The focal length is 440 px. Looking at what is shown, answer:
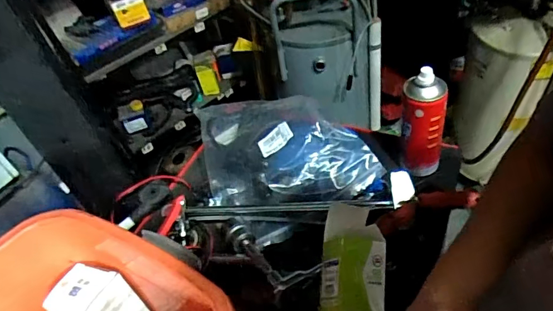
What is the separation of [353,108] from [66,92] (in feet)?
3.253

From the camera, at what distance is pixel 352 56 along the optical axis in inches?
60.71

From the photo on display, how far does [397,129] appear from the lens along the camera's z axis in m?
2.172

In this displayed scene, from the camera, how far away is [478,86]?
1.390 metres

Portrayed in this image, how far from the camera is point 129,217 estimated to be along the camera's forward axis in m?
0.703

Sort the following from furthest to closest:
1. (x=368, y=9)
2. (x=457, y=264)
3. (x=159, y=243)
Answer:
(x=368, y=9)
(x=159, y=243)
(x=457, y=264)

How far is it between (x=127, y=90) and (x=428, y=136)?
58.57 inches

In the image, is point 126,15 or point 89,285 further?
point 126,15

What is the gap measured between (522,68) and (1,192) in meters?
1.609

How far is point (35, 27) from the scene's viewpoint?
1.297 m

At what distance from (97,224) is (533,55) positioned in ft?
4.366

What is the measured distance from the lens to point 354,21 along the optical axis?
1.485 m

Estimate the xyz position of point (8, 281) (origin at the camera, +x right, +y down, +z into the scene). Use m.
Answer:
(-0.255, 0.123, 0.455)

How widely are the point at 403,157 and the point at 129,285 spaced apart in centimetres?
44.8

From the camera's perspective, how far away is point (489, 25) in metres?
1.387

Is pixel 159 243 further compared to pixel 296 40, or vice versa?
pixel 296 40

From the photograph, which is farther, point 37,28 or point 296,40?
point 296,40

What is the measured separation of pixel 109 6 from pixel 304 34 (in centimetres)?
62.2

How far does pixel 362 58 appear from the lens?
1552mm

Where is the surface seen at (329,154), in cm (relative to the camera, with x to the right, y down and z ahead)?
(8.4, -0.1, 67.1)

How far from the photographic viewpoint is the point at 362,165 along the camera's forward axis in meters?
0.675

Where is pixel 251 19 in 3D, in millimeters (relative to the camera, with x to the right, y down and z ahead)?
(-78, -493, 1687)

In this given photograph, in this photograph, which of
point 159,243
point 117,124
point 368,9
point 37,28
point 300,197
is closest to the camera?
point 159,243
